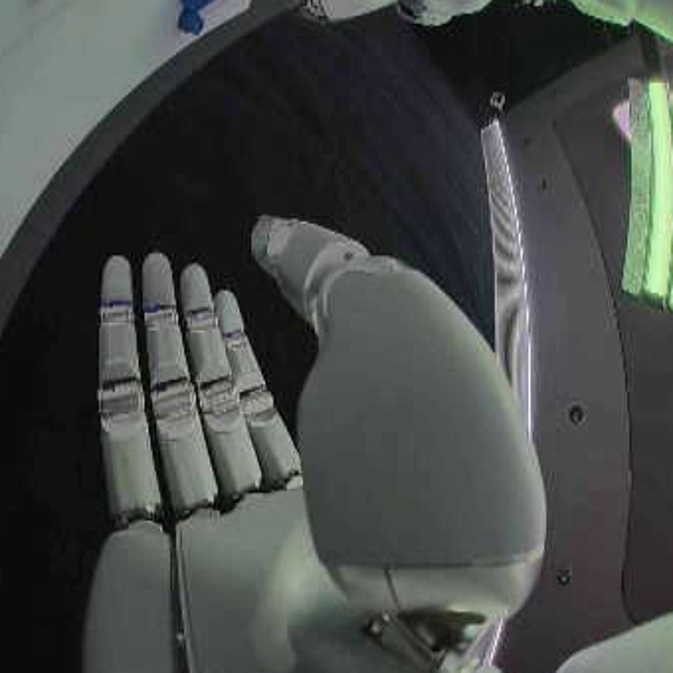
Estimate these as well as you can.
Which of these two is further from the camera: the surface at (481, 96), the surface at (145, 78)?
The surface at (481, 96).

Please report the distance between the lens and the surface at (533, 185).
About 6.4 ft.

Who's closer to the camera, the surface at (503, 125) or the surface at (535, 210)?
The surface at (535, 210).

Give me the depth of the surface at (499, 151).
About 7.7 ft.

